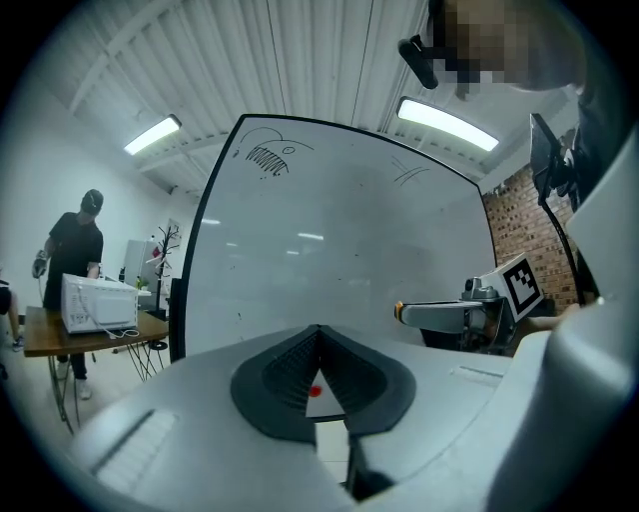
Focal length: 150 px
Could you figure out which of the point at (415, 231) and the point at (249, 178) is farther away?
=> the point at (415, 231)
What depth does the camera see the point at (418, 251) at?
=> 0.396 m
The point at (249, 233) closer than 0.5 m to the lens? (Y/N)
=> Y
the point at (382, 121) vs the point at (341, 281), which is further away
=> the point at (382, 121)
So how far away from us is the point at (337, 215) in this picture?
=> 0.370 m
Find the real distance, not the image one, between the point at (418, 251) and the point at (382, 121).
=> 1.789 m
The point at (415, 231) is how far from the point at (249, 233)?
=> 0.457 m
